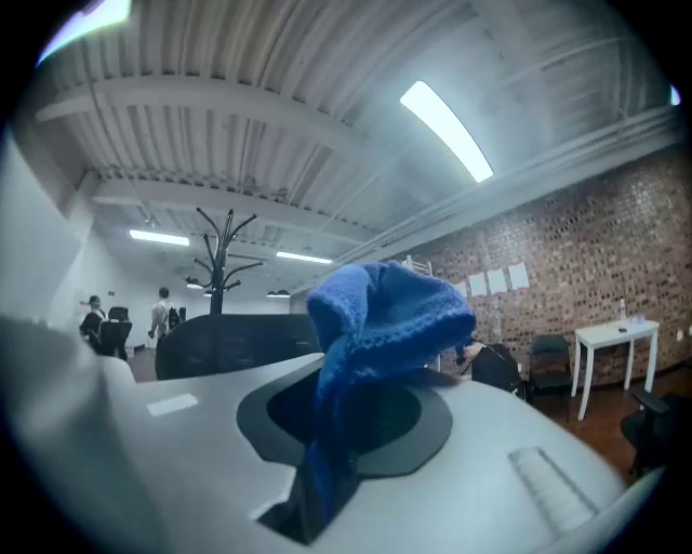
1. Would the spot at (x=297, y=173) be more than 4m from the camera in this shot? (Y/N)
N
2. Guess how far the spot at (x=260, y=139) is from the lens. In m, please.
1.317m
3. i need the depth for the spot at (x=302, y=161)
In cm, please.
170.6cm
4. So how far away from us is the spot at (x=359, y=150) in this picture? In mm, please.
1344mm
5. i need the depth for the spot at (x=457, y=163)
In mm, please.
1571mm
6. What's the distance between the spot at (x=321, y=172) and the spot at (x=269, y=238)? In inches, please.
90.4in
